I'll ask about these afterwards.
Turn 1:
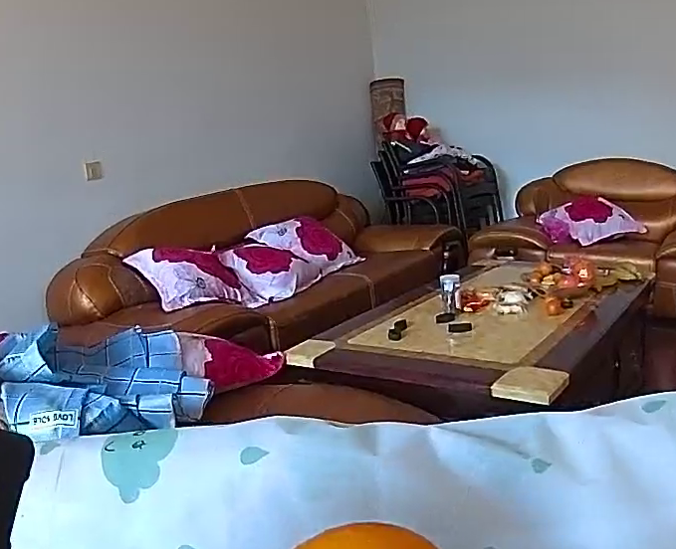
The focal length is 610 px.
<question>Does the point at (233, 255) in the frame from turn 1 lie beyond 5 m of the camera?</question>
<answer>no</answer>
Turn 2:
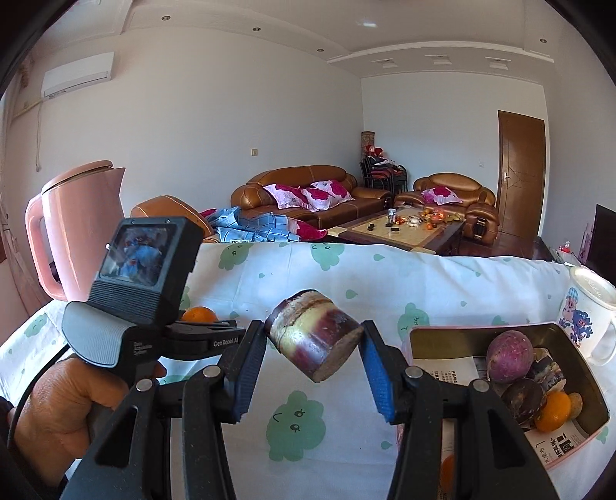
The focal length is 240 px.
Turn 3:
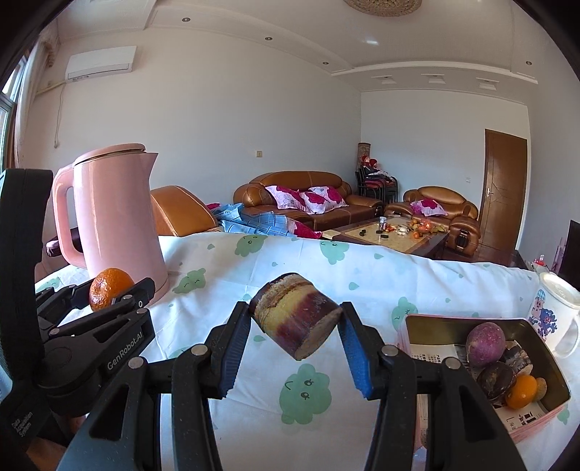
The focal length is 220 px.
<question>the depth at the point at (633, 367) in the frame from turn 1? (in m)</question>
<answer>1.98</answer>
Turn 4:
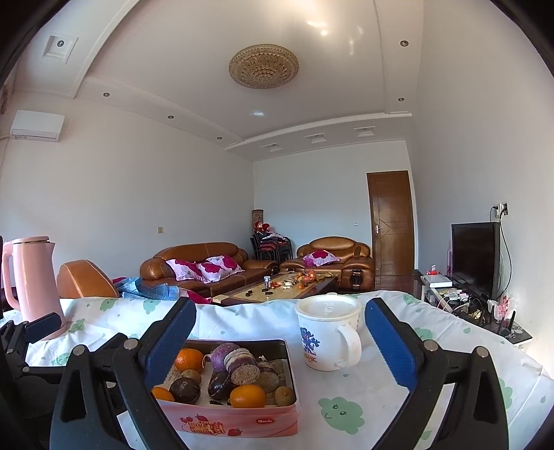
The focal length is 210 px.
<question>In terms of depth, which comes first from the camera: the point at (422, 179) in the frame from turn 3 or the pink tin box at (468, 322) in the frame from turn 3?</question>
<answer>pink tin box at (468, 322) in the frame from turn 3</answer>
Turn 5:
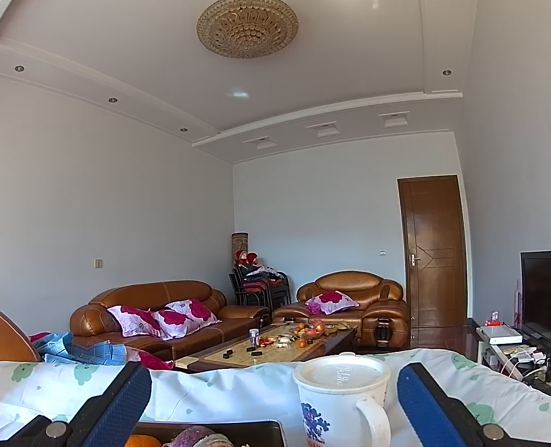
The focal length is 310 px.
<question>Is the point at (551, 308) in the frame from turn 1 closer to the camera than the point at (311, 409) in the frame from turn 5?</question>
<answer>no</answer>
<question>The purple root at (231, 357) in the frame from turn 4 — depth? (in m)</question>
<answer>0.21</answer>
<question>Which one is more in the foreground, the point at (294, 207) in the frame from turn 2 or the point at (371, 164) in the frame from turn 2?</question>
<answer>point at (294, 207) in the frame from turn 2</answer>
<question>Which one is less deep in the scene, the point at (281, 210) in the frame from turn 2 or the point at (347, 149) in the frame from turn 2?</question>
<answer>point at (281, 210) in the frame from turn 2</answer>
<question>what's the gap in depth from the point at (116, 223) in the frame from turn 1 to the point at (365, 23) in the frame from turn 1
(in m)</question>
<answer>1.75</answer>
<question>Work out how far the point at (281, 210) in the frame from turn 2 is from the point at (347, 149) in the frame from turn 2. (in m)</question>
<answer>2.42</answer>
